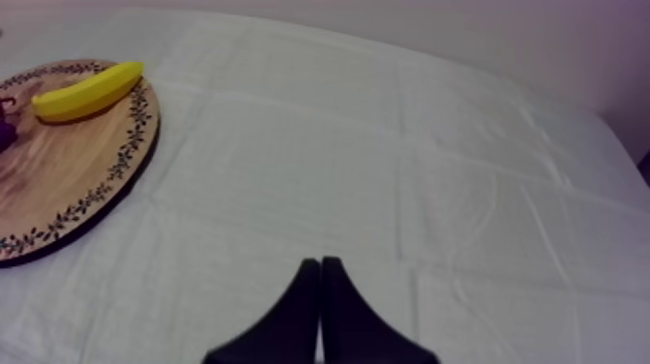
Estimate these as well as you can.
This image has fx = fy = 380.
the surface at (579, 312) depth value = 0.333 metres
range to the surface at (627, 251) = 0.414 metres
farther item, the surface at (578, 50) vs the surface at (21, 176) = the surface at (578, 50)
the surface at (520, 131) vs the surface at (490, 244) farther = the surface at (520, 131)
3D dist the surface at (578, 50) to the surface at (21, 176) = 0.868 metres
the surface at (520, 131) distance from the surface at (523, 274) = 0.270 metres
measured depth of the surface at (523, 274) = 0.349 metres
